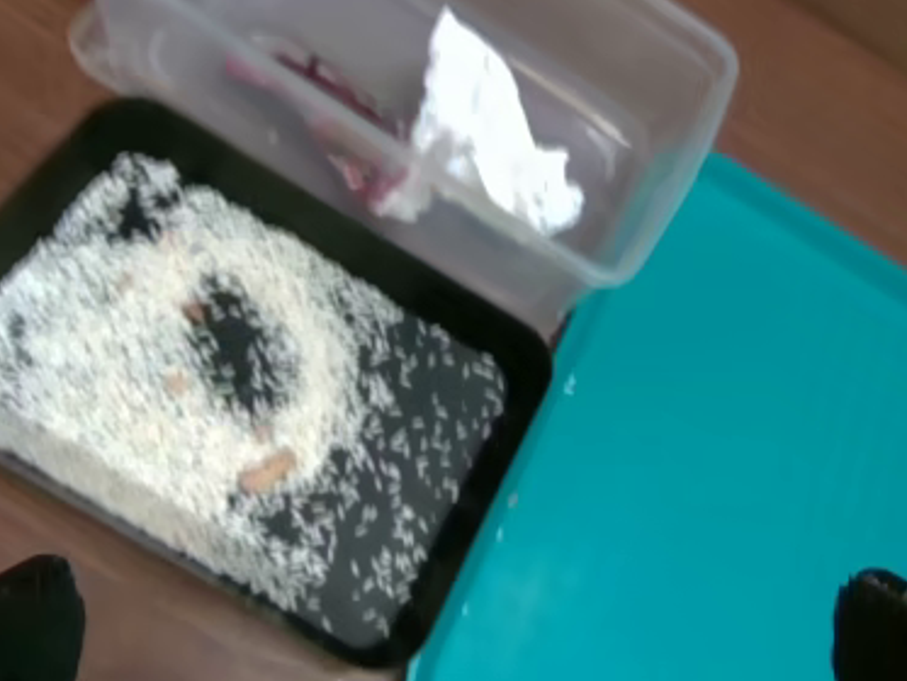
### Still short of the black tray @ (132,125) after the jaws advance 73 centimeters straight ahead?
no

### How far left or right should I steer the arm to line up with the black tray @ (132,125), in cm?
17.4 to the left

